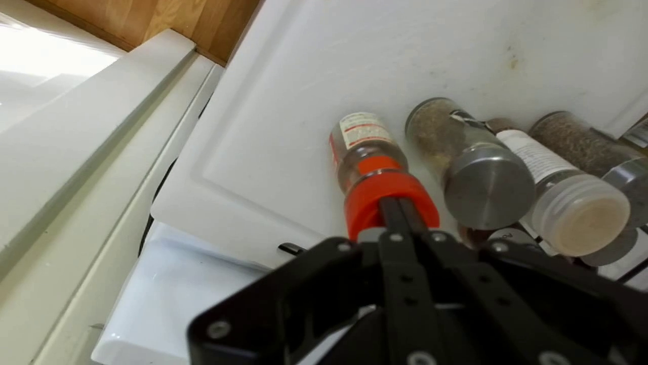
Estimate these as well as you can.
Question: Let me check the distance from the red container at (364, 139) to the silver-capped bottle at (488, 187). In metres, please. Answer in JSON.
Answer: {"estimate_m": 0.071}

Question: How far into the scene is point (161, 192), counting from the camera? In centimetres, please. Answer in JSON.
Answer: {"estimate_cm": 28.1}

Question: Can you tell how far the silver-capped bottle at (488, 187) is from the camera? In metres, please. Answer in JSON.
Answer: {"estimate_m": 0.187}

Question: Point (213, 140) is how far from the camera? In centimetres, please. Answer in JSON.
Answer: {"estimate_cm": 26.3}

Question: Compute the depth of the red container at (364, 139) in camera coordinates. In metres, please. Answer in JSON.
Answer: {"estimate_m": 0.214}

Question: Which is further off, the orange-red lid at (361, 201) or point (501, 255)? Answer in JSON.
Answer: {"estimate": "orange-red lid at (361, 201)"}

